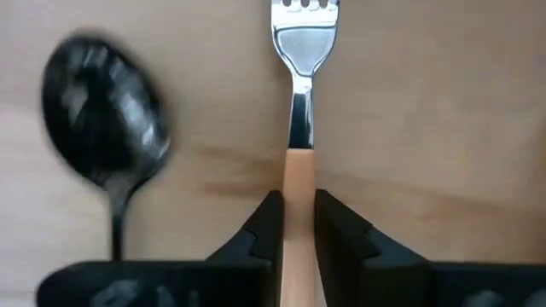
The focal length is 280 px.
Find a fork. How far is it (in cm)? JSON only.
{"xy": [300, 51], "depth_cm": 10.4}
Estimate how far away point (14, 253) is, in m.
0.11
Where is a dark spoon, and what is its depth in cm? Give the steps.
Pixel: (103, 115)
Edge pixels: (67, 162), (165, 111)
Apparent size = sqrt((165 - 67)**2 + (162 - 111)**2) = 110 px
True size ~ 4.0 cm
Distance = focal length * true size / apparent size = 280 * 4.0 / 110 = 10.2 cm
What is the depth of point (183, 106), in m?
0.12
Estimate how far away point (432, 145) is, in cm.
13.7
